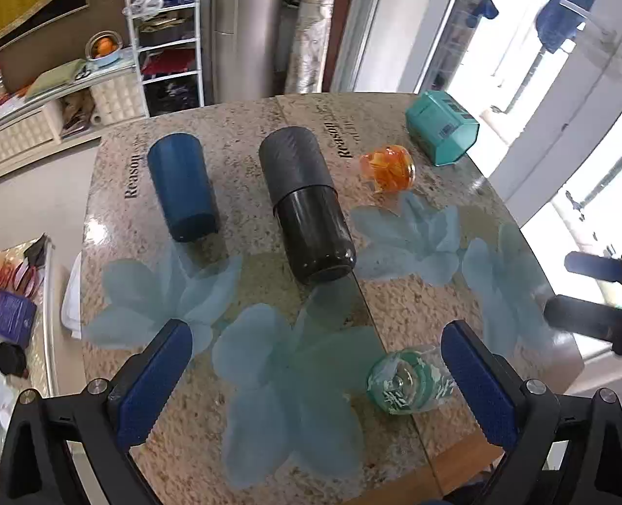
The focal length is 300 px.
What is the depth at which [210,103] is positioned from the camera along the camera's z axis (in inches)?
55.87

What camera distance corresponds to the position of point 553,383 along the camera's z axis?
289 millimetres

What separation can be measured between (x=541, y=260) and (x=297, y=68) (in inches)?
67.69

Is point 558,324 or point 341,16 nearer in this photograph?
point 558,324

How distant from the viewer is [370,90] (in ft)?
5.035

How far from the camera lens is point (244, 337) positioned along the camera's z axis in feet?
0.934

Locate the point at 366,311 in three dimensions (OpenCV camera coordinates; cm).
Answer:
(6.0, 6.4, 31.5)

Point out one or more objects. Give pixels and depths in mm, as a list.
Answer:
- blue cup (181, 186): 290 mm
- teal box (442, 125): 389 mm
- orange container (388, 167): 353 mm
- table (405, 303): 325 mm
- black cylinder (308, 198): 291 mm

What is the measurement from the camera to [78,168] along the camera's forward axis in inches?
47.91

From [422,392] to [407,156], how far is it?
0.280m

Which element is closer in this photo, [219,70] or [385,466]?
[385,466]

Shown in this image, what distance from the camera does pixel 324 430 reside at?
249 mm

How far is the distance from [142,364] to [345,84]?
167.4cm

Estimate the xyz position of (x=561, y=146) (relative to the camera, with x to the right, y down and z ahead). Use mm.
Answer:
(576, -237, 475)

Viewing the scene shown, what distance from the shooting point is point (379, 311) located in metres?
0.317

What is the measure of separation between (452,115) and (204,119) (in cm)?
39.3

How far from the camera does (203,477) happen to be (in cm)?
20.9

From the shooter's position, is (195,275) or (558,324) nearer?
(558,324)
